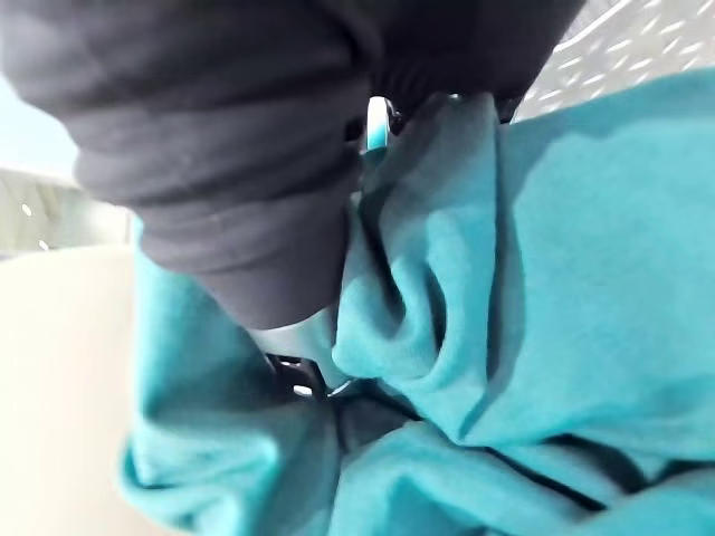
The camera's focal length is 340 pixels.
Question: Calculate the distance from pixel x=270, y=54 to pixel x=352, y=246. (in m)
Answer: Approximately 0.033 meters.

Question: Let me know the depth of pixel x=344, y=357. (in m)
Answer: Its depth is about 0.068 meters.

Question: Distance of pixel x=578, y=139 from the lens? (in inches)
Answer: Close to 2.1 inches.

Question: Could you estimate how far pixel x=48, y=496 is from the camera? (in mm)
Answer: Somewhere near 132 millimeters.

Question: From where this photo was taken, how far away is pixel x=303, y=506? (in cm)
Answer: Pixel x=303, y=506 sits about 7.5 centimeters away.

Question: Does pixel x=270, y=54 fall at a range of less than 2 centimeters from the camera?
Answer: no

